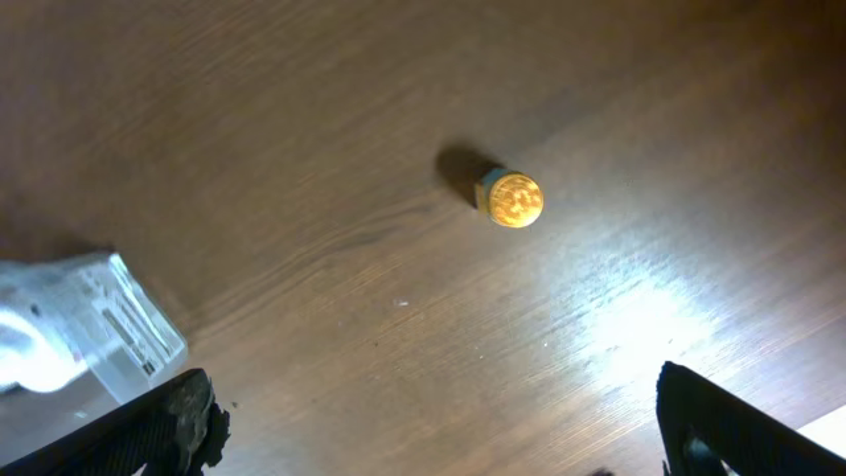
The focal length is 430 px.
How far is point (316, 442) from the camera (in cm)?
39.2
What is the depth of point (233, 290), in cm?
36.0
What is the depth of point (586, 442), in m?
0.41
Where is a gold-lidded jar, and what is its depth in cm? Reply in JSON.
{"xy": [509, 196], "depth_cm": 30.2}
